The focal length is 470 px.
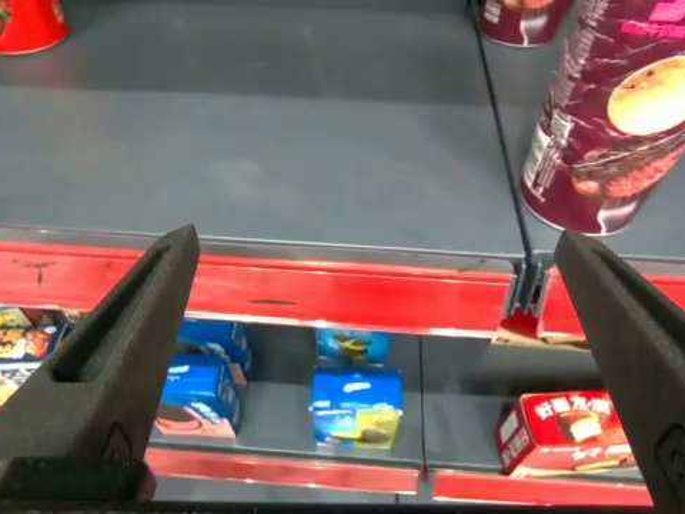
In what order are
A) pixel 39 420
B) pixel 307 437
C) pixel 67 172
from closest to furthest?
pixel 39 420 < pixel 67 172 < pixel 307 437

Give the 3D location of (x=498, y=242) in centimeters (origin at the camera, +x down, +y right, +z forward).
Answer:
(-0.8, 7.9, 23.6)

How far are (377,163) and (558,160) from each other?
0.336ft

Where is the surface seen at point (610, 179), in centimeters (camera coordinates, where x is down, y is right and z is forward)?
(-3.5, 12.0, 20.7)

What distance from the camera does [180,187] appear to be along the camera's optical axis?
0.880 ft

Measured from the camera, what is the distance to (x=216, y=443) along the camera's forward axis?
558 millimetres

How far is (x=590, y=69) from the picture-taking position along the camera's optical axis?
0.593 feet

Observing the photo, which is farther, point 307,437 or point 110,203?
point 307,437

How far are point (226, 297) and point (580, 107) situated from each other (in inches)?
7.44

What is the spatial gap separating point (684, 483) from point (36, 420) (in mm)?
102

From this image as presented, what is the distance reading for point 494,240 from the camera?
0.236 metres

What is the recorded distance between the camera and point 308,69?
1.157 feet

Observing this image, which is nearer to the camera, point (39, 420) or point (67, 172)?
point (39, 420)

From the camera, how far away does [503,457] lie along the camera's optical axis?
0.535 m

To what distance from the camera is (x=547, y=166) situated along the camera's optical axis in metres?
0.223

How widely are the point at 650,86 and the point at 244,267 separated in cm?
19.0

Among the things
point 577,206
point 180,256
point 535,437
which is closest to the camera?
point 180,256

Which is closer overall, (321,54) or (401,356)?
(321,54)

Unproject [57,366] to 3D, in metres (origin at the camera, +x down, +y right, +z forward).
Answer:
(0.018, -0.048, 0.078)

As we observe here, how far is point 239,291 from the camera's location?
0.799 feet

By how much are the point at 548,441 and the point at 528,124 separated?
1.044 ft

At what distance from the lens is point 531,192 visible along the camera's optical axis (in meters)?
0.241

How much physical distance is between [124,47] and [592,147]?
357 mm
